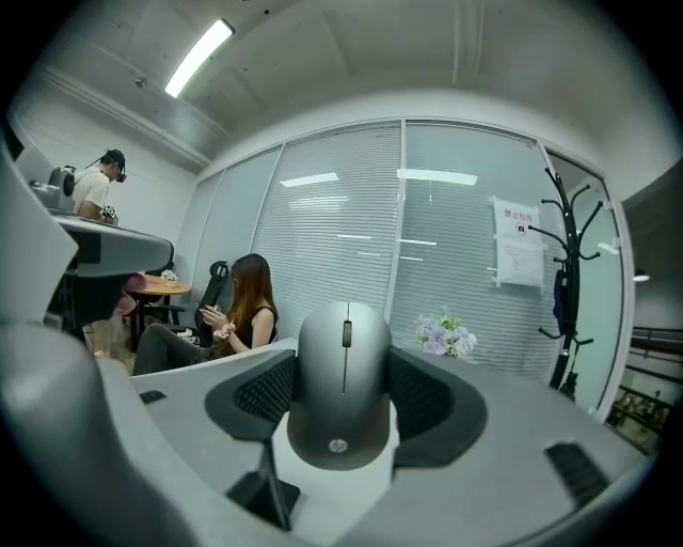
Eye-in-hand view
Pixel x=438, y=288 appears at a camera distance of 69 cm.
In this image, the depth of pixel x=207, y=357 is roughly 65 cm.
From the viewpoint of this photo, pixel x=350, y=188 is 92 cm away.
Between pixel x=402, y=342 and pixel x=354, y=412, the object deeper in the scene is pixel x=402, y=342.
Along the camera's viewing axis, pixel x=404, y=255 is 76 cm out.
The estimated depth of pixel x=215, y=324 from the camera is 64 cm.
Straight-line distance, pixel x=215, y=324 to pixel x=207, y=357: 23 cm.
